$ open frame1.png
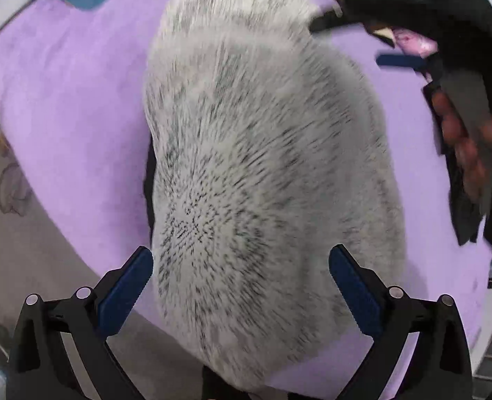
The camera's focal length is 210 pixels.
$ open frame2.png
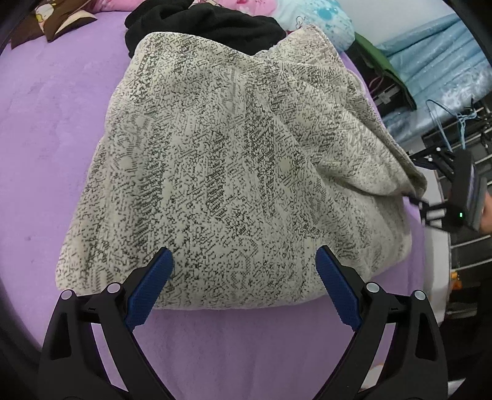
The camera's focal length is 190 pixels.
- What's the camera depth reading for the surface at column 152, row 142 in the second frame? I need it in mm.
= 136
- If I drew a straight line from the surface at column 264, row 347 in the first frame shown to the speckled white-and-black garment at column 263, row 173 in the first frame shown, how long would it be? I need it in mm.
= 99
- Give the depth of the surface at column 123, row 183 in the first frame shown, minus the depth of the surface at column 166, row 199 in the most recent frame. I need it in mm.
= 115
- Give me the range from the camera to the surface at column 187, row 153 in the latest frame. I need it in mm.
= 144
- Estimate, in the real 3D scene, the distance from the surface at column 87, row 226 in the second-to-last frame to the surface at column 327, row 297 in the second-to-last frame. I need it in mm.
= 294
